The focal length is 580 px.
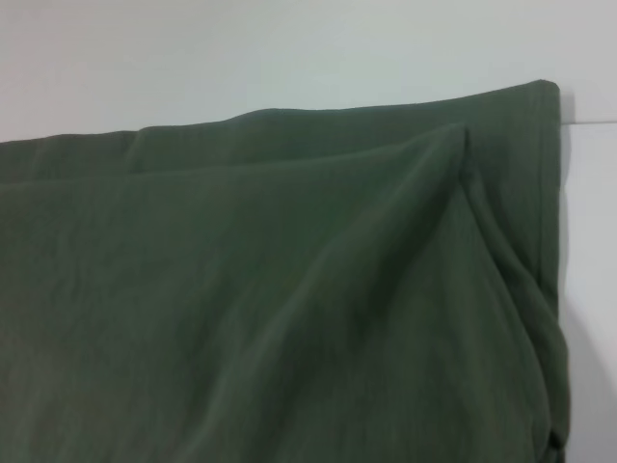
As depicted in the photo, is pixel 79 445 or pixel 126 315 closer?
pixel 79 445

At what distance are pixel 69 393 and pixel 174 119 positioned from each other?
0.656ft

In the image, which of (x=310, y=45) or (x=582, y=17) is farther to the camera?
(x=310, y=45)

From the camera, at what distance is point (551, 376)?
220 mm

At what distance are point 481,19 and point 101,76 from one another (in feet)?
0.973

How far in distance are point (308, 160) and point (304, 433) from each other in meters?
0.155

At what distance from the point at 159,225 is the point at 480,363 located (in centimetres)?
20.2

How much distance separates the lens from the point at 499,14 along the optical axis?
367 mm

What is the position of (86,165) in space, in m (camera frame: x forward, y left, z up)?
(0.406, 0.157, 0.047)

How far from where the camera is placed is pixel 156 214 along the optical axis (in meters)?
0.350

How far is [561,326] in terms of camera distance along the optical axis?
0.235 meters

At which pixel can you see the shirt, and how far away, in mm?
[289,309], 261 mm

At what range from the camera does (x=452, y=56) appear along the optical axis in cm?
35.7

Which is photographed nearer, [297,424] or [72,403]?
[297,424]

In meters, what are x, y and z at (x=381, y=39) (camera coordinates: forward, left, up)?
(0.391, -0.045, 0.130)

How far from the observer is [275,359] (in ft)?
0.809

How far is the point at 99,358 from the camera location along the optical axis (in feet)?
0.966

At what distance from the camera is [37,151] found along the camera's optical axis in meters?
0.436
